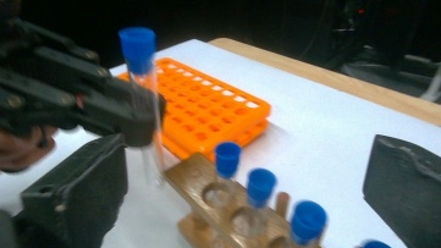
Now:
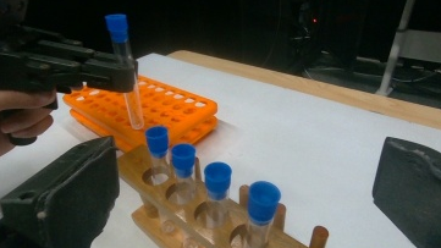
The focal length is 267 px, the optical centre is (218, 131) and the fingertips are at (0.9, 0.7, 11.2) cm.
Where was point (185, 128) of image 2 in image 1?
[236, 131]
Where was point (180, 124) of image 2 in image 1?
[231, 125]
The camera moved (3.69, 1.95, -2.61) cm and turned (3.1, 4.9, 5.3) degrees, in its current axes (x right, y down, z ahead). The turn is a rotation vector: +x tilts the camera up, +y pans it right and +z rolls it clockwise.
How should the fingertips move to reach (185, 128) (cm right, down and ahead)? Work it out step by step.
Match in image 1: (236, 131)
Lens distortion: small
With the camera's turn undone = (236, 131) rotated by (-3.1, -4.9, -5.3) degrees = (214, 145)
Parallax in x = 214 - 185 = 29 px
Pixels from centre = 214 - 218 = -4 px
Depth = (focal length × move right - pixels from centre × move ahead) / parallax = (267 × 3.69 - (-4) × (-2.61)) / 29 = (985.23 - 10.44) / 29 = 974.79 / 29 = 33.6 cm
Right of the camera = (x - centre x) × depth / focal length = (185 - 218) × 33.6 / 267 = -4.2 cm
Down from the camera = (y - centre y) × depth / focal length = (128 - 131) × 33.6 / 267 = -0.4 cm
From the fingertips = (right, down, depth) - fingertips = (-4.2, -0.4, 33.6) - (0.9, 0.7, 11.2) = (-5.1, -1.1, 22.4) cm
Is that point where the fingertips would close? no
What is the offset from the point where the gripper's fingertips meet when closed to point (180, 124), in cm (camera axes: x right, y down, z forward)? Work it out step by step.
Match in image 1: (231, 125)
Lens distortion: small
With the camera's turn undone = (231, 125) rotated by (-3.1, -4.9, -5.3) degrees = (208, 139)
Parallax in x = 208 - 180 = 28 px
Pixels from centre = 208 - 218 = -10 px
Depth = (focal length × move right - pixels from centre × move ahead) / parallax = (267 × 3.69 - (-10) × (-2.61)) / 28 = (985.23 - 26.1) / 28 = 959.13 / 28 = 34.3 cm
Right of the camera = (x - centre x) × depth / focal length = (180 - 218) × 34.3 / 267 = -4.9 cm
Down from the camera = (y - centre y) × depth / focal length = (124 - 131) × 34.3 / 267 = -0.9 cm
From the fingertips = (right, down, depth) - fingertips = (-4.9, -0.9, 34.3) - (0.9, 0.7, 11.2) = (-5.8, -1.6, 23.1) cm
Is that point where the fingertips would close? no
